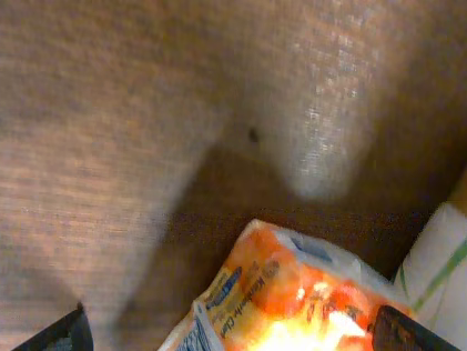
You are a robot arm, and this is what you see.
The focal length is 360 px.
> What's the distance from the claw tips to the small orange packet?
1.8 cm
